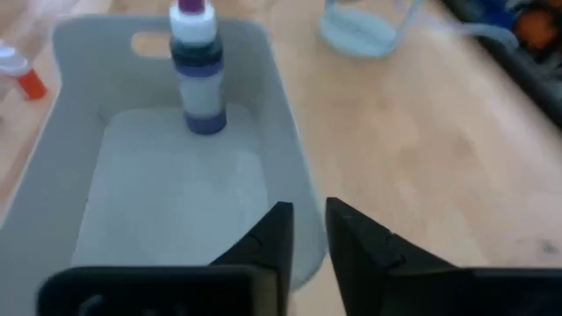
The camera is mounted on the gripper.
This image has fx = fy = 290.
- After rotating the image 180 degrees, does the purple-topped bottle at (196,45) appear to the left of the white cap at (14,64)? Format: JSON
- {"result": "yes"}
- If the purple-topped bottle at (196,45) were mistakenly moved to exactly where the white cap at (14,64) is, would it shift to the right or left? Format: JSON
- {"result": "left"}
